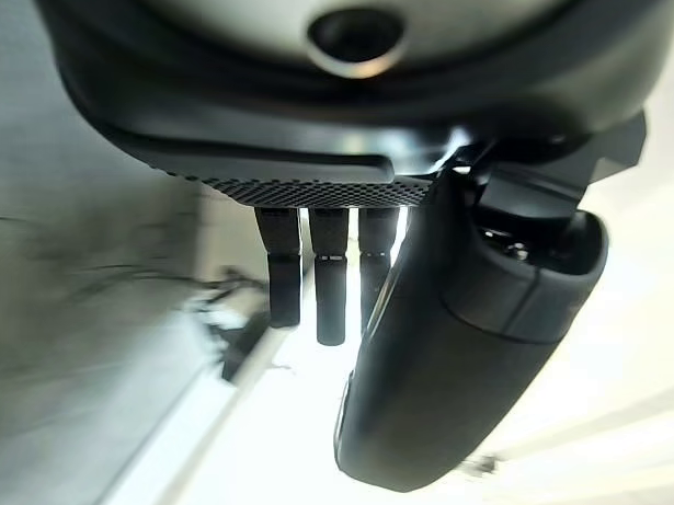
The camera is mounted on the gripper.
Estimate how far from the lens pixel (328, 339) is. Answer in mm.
around 177 mm
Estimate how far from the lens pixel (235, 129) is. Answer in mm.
around 58 mm
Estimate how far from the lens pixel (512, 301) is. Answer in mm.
around 58 mm
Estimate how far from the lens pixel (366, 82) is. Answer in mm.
around 50 mm
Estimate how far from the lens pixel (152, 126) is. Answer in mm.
around 58 mm
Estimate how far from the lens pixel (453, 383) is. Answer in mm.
around 70 mm
